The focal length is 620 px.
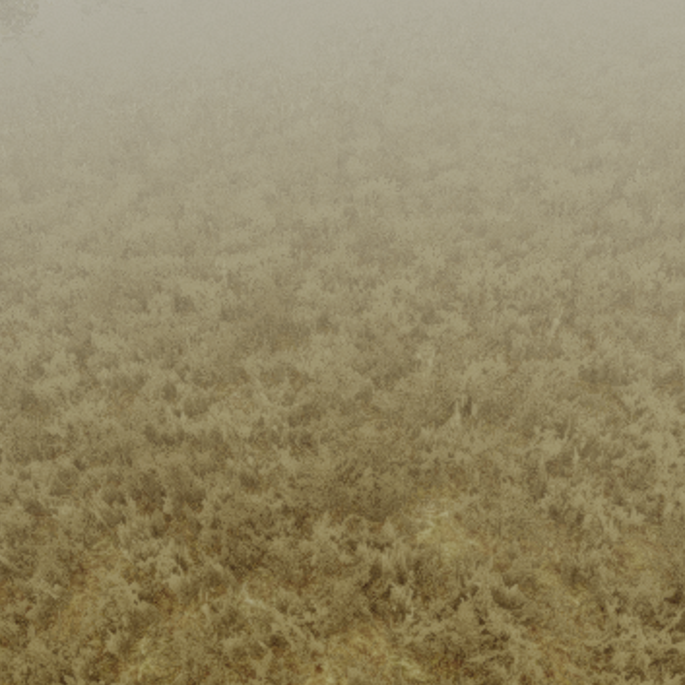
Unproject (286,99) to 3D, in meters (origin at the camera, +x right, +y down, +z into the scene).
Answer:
(-1.31, -5.08, 14.06)

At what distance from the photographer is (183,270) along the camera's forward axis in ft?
29.3

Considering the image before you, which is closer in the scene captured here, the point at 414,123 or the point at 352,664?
the point at 352,664

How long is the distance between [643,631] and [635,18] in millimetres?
16804

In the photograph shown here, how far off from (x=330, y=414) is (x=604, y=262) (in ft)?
14.0

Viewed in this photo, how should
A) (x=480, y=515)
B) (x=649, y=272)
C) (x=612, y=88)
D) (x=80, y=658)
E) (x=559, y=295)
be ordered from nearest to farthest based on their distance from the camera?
(x=80, y=658), (x=480, y=515), (x=649, y=272), (x=559, y=295), (x=612, y=88)

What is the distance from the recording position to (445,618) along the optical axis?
434cm

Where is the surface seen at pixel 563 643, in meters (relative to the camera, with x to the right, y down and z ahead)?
(1.59, 2.21, 4.51)

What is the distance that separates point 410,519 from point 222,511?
5.15 feet

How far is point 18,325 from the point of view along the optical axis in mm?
8243

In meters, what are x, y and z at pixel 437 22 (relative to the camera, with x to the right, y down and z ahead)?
(2.46, -8.75, 19.26)

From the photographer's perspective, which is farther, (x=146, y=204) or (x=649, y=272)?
(x=146, y=204)

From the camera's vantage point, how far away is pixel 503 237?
876cm

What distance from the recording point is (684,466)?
5172 millimetres

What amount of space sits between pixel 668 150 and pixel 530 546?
707 centimetres

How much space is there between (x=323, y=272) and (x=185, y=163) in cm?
582

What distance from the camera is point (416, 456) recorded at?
18.8ft

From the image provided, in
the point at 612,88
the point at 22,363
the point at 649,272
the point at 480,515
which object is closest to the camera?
the point at 480,515

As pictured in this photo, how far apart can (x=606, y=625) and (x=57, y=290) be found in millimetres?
7629

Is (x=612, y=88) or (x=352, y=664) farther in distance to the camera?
(x=612, y=88)

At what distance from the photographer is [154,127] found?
582 inches

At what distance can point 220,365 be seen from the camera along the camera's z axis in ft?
22.2

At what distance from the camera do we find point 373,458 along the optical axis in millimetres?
5665
